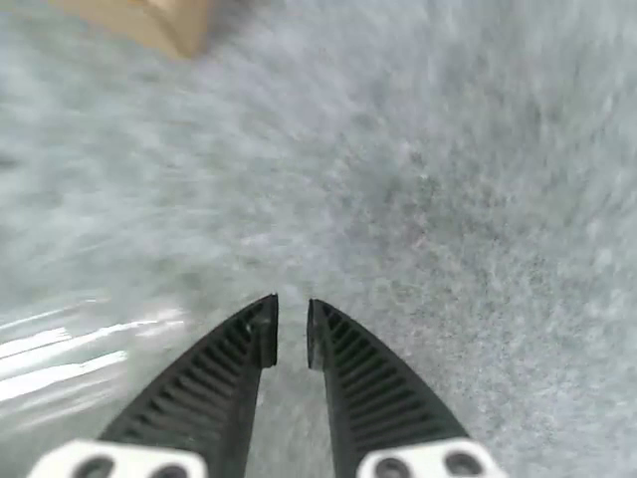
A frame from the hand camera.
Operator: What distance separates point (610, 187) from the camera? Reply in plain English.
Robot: In camera coordinates, point (610, 187) has a depth of 19.4 centimeters.
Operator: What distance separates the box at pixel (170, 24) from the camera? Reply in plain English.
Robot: In camera coordinates, the box at pixel (170, 24) has a depth of 14.5 centimeters.
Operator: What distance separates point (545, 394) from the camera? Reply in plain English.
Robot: In camera coordinates, point (545, 394) has a depth of 20.9 centimeters.
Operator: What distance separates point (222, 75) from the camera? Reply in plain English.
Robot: In camera coordinates, point (222, 75) has a depth of 17.0 centimeters.
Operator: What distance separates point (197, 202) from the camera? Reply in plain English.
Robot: In camera coordinates, point (197, 202) has a depth of 17.6 centimeters.
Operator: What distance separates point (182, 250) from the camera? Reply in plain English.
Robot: In camera coordinates, point (182, 250) has a depth of 17.9 centimeters.
